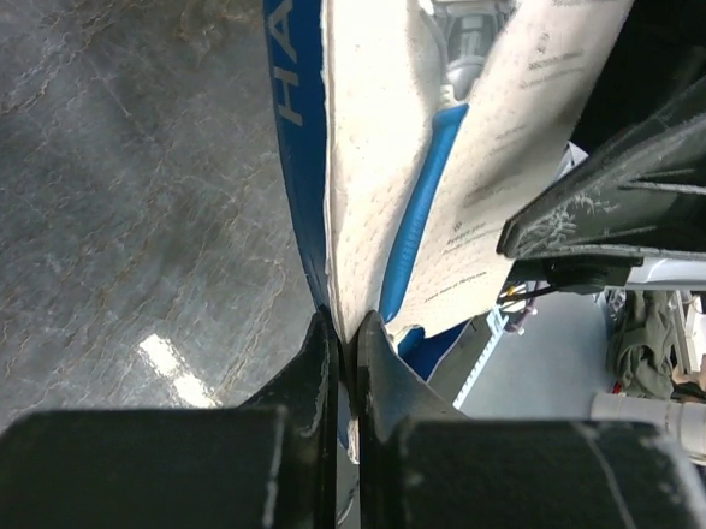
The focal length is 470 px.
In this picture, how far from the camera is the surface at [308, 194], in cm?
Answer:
10.3 cm.
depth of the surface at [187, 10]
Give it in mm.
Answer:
285 mm.
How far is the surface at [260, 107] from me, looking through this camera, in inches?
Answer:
12.7 in.
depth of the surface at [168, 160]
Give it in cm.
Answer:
27.6 cm.
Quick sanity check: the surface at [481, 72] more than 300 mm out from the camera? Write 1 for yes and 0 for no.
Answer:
0
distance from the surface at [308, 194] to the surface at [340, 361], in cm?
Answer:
3.7 cm.
